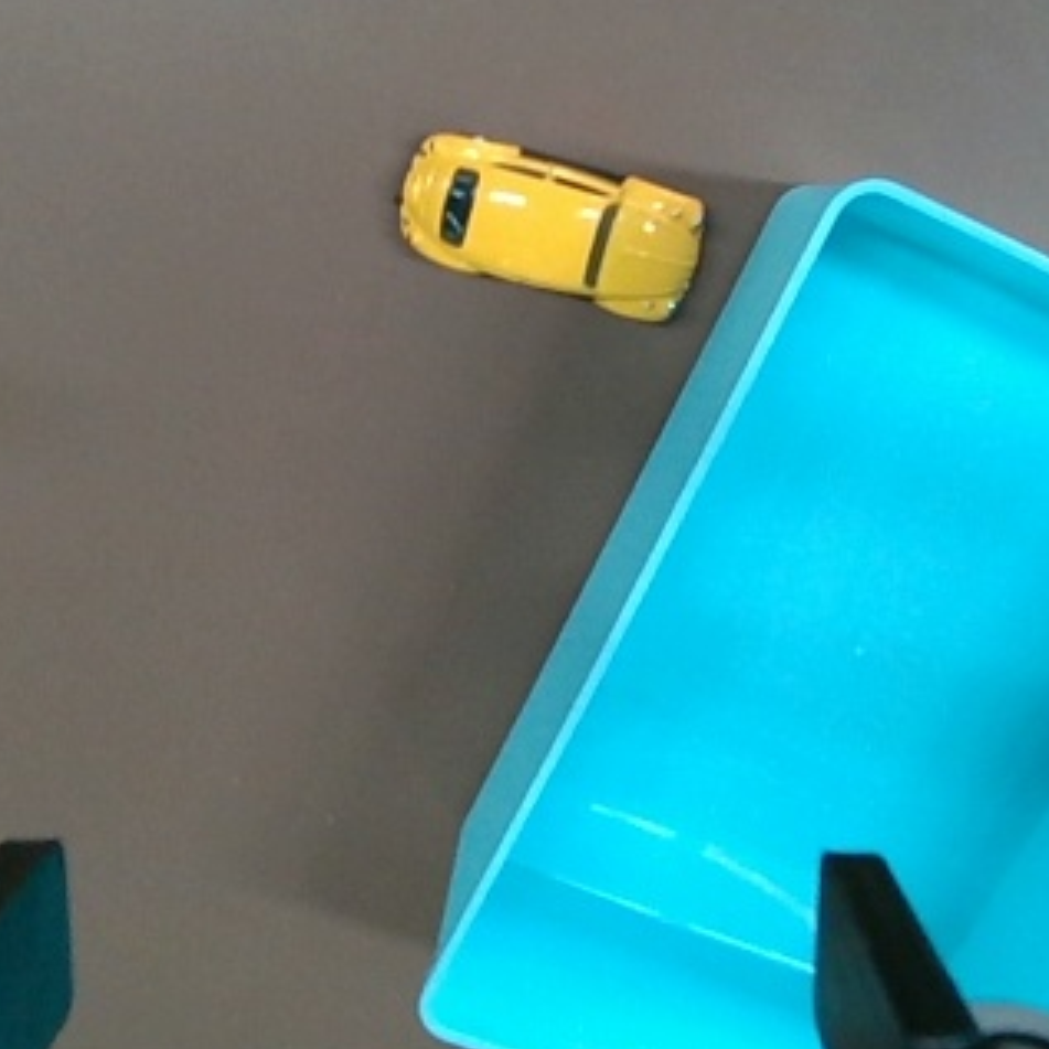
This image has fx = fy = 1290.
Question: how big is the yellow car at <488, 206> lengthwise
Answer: approx. 0.104 metres

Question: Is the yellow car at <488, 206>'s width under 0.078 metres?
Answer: yes

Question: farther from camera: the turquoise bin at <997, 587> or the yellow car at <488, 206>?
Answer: the turquoise bin

